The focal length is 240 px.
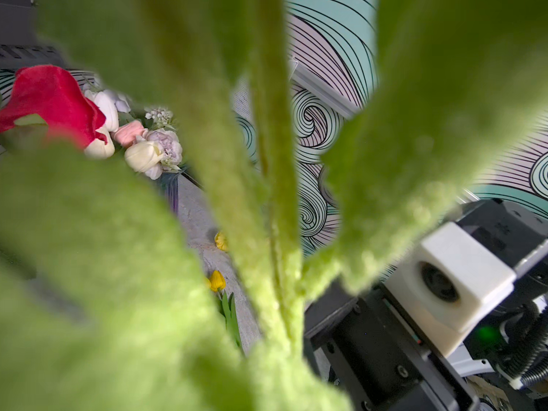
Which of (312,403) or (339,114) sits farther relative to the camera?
(339,114)

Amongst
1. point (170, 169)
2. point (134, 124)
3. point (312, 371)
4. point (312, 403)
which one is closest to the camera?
point (312, 403)

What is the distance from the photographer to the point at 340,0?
486mm

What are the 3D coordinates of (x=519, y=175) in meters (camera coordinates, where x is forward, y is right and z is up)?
(0.489, 0.522, 0.060)

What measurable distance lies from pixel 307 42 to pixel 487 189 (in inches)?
20.06

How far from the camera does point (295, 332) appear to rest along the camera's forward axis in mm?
90

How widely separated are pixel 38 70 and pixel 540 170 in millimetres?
766

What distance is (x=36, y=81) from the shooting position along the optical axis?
179mm

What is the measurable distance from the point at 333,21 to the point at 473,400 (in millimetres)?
596

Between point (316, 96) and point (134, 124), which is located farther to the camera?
point (316, 96)

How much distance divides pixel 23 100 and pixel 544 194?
2.631 ft

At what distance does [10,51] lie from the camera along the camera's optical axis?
28.7 centimetres

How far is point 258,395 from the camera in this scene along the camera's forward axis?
6.8 centimetres

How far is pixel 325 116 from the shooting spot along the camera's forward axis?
59.7 cm

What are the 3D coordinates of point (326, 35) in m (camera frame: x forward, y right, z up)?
(0.522, 0.114, 0.340)

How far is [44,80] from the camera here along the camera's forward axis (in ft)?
0.590

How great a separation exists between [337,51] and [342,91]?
77 millimetres

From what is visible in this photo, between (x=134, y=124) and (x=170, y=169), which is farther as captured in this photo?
(x=170, y=169)

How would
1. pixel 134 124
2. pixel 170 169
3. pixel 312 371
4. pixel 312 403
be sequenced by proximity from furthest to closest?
pixel 170 169 > pixel 134 124 > pixel 312 371 > pixel 312 403

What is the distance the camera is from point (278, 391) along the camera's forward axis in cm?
6.8

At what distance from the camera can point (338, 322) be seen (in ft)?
0.505

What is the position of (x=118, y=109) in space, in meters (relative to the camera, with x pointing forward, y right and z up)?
(0.359, -0.217, 0.126)

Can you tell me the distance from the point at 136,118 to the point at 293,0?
1.312 feet
